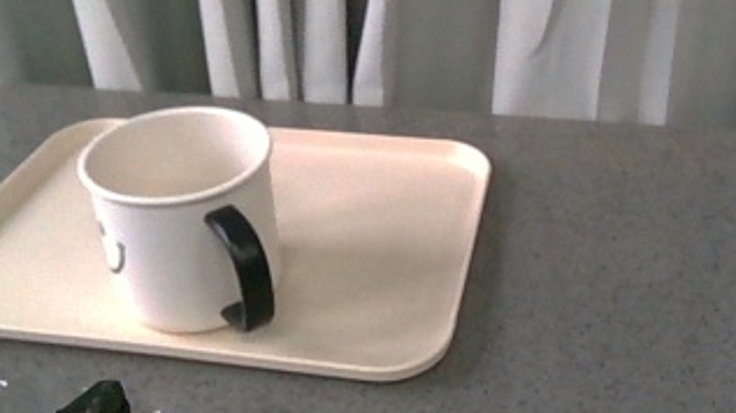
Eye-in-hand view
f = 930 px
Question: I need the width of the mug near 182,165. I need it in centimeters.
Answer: Best guess: 8.3 centimeters.

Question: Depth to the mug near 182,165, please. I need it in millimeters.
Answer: 511 millimeters.

